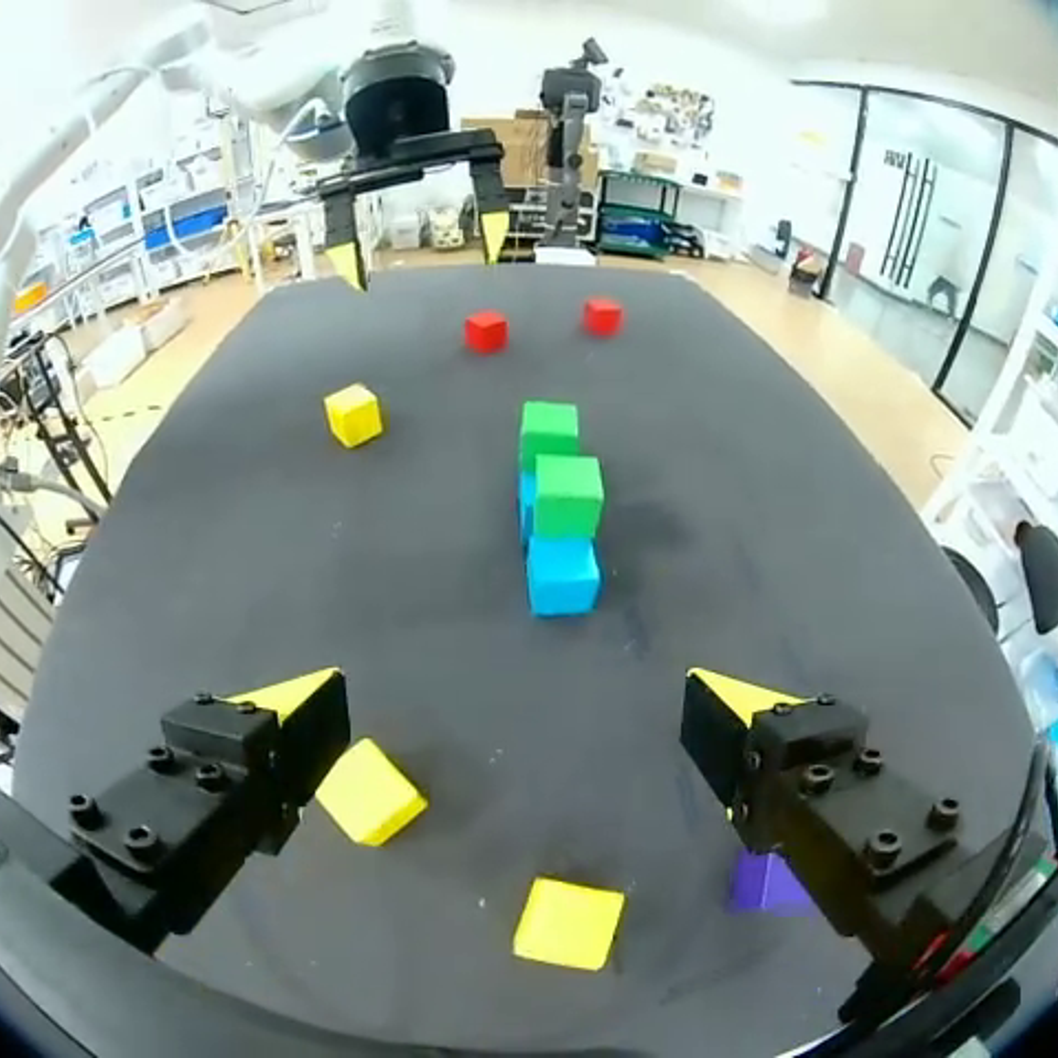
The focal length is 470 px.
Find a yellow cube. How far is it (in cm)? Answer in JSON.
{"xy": [364, 792], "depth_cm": 13.6}
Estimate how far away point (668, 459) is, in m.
0.326
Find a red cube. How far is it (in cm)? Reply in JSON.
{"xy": [486, 329], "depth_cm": 40.6}
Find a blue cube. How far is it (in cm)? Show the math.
Pixel: (565, 574)
Edge pixels: (564, 538), (564, 613)
Size in pixels = 613 − 538 = 75 px
Physical size ≈ 3.7 cm
Depth = focal length × physical size / size in pixels = 470 × 3.7 / 75 = 23.2 cm
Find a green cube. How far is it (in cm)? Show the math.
Pixel: (569, 501)
Edge pixels: (568, 457), (568, 536)
Size in pixels = 536 − 457 = 79 px
Physical size ≈ 3.8 cm
Depth = focal length × physical size / size in pixels = 470 × 3.8 / 79 = 22.6 cm
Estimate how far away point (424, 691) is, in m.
0.198
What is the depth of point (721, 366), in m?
0.445
